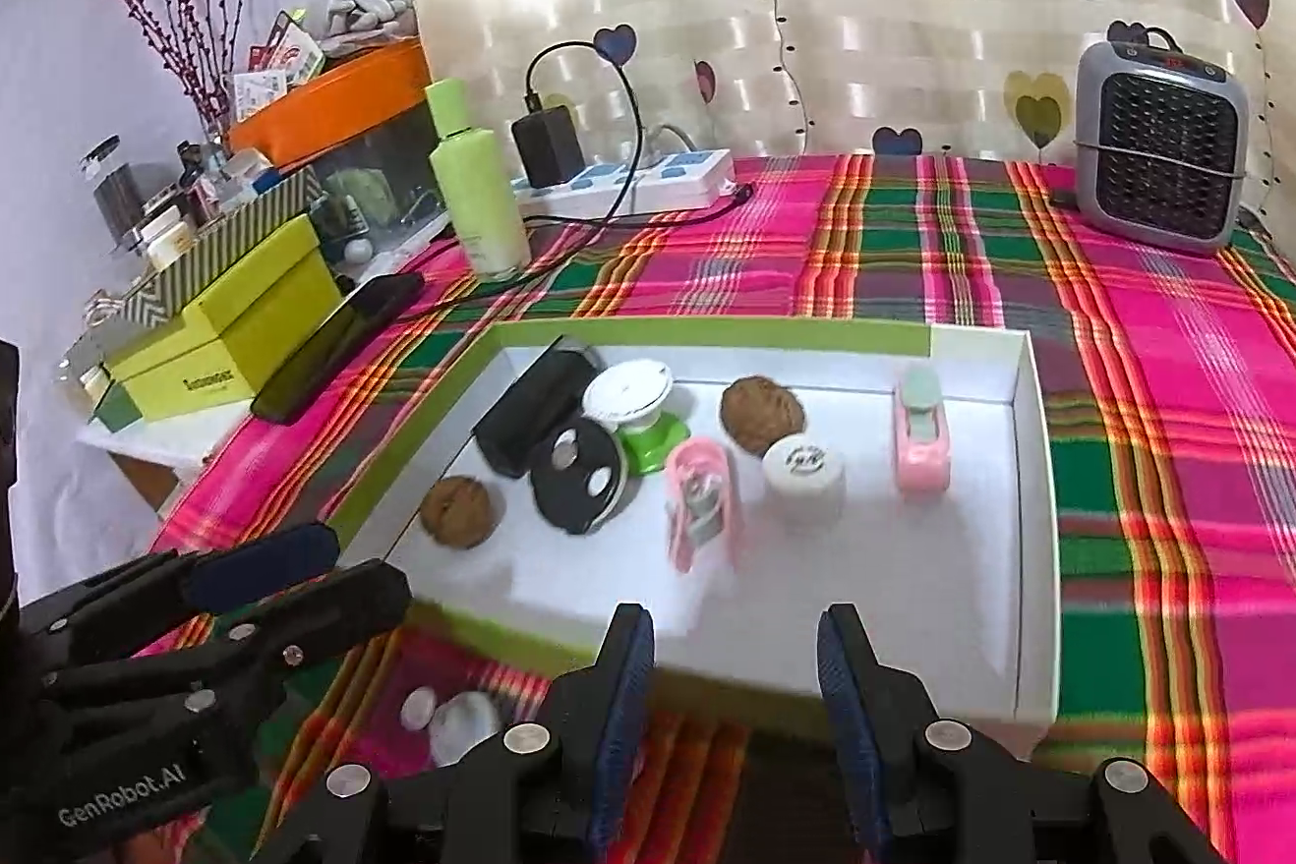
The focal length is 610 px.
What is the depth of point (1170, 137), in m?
0.249
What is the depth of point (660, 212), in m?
0.433
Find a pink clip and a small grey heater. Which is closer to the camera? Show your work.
Pink clip: pixel (703, 505), depth ≈ 19.7 cm
Small grey heater: pixel (1162, 119), depth ≈ 24.5 cm
Depths: 19.7 < 24.5
Answer: pink clip
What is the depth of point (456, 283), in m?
0.414
